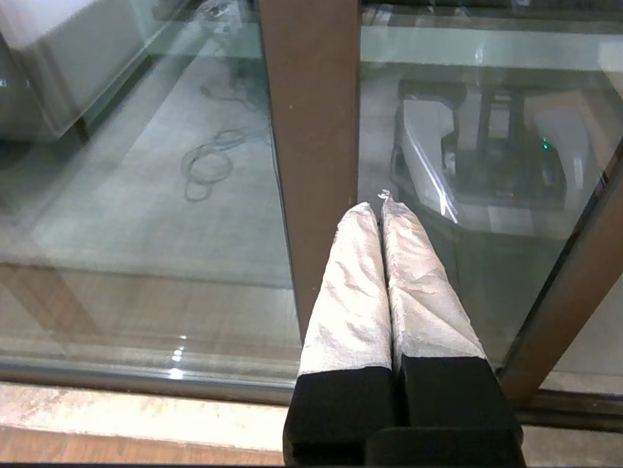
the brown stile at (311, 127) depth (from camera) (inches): 16
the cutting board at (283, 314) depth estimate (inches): can't see any cutting board
